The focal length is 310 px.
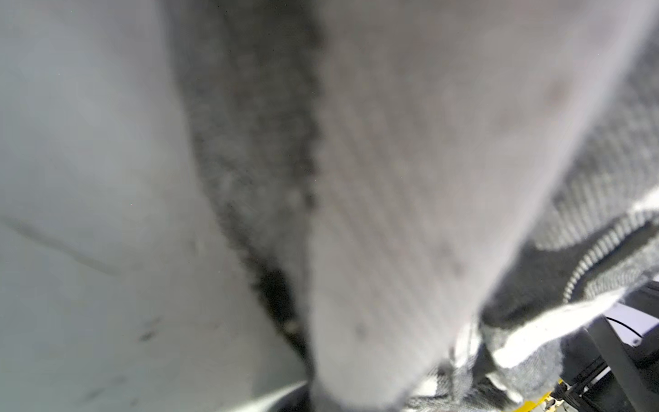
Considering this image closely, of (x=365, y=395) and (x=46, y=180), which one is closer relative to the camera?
(x=46, y=180)

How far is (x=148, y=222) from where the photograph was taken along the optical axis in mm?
38

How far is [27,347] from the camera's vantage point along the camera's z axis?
0.133 ft

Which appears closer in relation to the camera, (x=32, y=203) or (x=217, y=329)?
(x=32, y=203)

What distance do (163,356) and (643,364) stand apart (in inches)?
9.62

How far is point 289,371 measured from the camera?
86 mm

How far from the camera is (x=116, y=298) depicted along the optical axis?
0.04 m

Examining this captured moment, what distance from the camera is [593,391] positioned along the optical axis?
0.33 meters

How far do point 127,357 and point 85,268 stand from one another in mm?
20

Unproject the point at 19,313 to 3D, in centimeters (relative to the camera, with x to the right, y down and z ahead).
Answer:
(-3.5, 1.2, 3.8)

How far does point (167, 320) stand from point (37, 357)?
0.01 metres

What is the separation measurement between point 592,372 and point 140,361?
0.47 m

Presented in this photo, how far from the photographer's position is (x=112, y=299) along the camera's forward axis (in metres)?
0.04

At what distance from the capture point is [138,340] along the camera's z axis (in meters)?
0.05

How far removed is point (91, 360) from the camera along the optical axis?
0.05 m

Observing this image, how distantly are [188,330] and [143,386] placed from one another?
1.5 centimetres

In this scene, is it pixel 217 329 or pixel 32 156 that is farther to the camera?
pixel 217 329

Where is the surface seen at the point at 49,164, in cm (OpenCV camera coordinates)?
(-2.7, -0.4, 3.1)

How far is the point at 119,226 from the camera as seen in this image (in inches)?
1.45

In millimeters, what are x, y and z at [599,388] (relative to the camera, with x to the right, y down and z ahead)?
(307, 193, 326)
